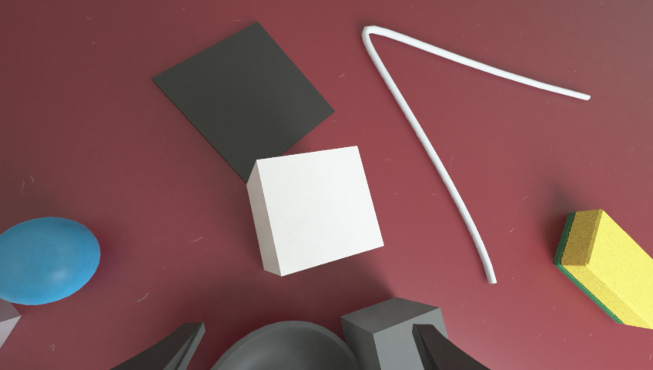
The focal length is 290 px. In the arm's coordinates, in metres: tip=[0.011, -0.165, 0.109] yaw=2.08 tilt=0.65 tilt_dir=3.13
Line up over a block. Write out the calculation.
Block: pixel (389, 333)
Spot straight below the gripper: (280, 304)
Gap right in the picture ≈ 0.051 m
Gap up in the picture ≈ -0.010 m
Picture right, in the arm's axes = (cos(yaw), sin(yaw)) = (cos(2.08), sin(2.08)) = (-0.487, 0.873)
Picture up, in the arm's axes = (-sin(yaw), cos(yaw)) = (-0.873, -0.487)
Move = gap right · picture right + gap up · picture up = 0.051 · (-0.487, 0.873) + (-0.010) · (-0.873, -0.487) = (-0.016, 0.049) m
Goal = tip + move = (0.011, -0.165) + (-0.016, 0.049) = (-0.005, -0.116) m
Distance to move = √((-0.016)² + 0.049²) = 0.052 m
Lined up before moving (within 0.02 m)? 0.052 ≥ 0.02, so no
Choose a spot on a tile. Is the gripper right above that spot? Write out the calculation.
Tile: pixel (245, 98)
Spot straight below the gripper: (280, 304)
Gap right in the picture ≈ -0.031 m
Gap up in the picture ≈ 0.139 m
Picture right, in the arm's axes = (cos(yaw), sin(yaw)) = (cos(2.08), sin(2.08)) = (-0.487, 0.873)
Picture up, in the arm's axes = (-sin(yaw), cos(yaw)) = (-0.873, -0.487)
Move = gap right · picture right + gap up · picture up = -0.031 · (-0.487, 0.873) + 0.139 · (-0.873, -0.487) = (-0.106, -0.095) m
Goal = tip + move = (0.011, -0.165) + (-0.106, -0.095) = (-0.095, -0.260) m
Distance to move = √((-0.106)² + (-0.095)²) = 0.142 m
Lined up (within 0.02 m)? 0.142 ≥ 0.02, so no
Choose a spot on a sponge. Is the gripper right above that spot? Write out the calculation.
Sponge: pixel (607, 267)
Spot straight below the gripper: (280, 304)
Gap right in the picture ≈ 0.288 m
Gap up in the picture ≈ 0.021 m
Picture right, in the arm's axes = (cos(yaw), sin(yaw)) = (cos(2.08), sin(2.08)) = (-0.487, 0.873)
Picture up, in the arm's axes = (-sin(yaw), cos(yaw)) = (-0.873, -0.487)
Move = gap right · picture right + gap up · picture up = 0.288 · (-0.487, 0.873) + 0.021 · (-0.873, -0.487) = (-0.159, 0.241) m
Goal = tip + move = (0.011, -0.165) + (-0.159, 0.241) = (-0.148, 0.076) m
Distance to move = √((-0.159)² + 0.241²) = 0.289 m
Lined up (within 0.02 m)? 0.289 ≥ 0.02, so no
